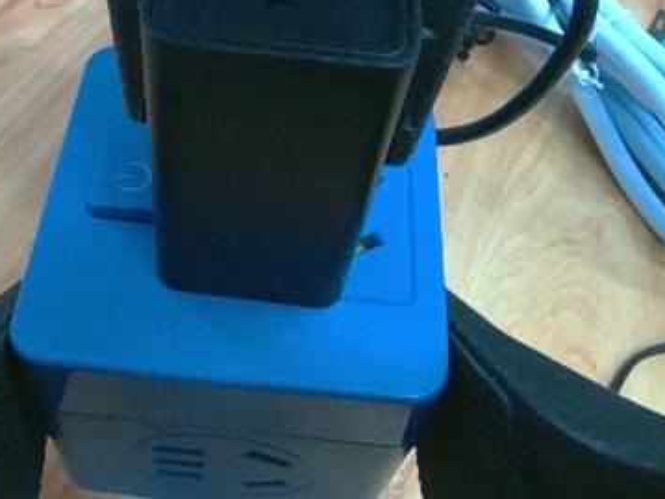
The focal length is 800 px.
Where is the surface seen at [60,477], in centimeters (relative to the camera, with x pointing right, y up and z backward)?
(-6.0, -5.0, -17.3)

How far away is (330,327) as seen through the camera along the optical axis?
10.7cm

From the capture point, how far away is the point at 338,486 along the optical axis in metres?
0.132

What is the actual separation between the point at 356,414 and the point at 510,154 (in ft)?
0.571

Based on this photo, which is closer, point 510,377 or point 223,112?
point 223,112

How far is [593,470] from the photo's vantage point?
2.81 inches

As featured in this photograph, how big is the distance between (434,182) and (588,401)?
0.041m

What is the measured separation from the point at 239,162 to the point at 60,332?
1.44 inches

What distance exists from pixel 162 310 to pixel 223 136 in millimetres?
33

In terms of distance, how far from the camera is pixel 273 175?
0.085m

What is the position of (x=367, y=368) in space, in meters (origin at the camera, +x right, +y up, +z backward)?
(0.004, -0.015, -0.105)

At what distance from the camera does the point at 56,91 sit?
22.8cm

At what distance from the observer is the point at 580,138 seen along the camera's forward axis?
279mm

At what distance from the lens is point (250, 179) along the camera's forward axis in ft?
0.280

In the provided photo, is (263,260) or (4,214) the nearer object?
(263,260)

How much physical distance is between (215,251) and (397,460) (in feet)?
0.152

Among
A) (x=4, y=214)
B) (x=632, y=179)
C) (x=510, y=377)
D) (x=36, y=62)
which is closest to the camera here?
(x=510, y=377)

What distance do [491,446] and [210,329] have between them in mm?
37

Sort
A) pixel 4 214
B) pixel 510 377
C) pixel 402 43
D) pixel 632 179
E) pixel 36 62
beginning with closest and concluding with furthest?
1. pixel 402 43
2. pixel 510 377
3. pixel 4 214
4. pixel 36 62
5. pixel 632 179

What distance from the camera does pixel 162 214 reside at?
9.2cm

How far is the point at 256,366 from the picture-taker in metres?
0.103

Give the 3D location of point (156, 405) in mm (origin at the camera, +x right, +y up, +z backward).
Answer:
(-24, -21, -108)

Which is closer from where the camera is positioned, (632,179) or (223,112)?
(223,112)
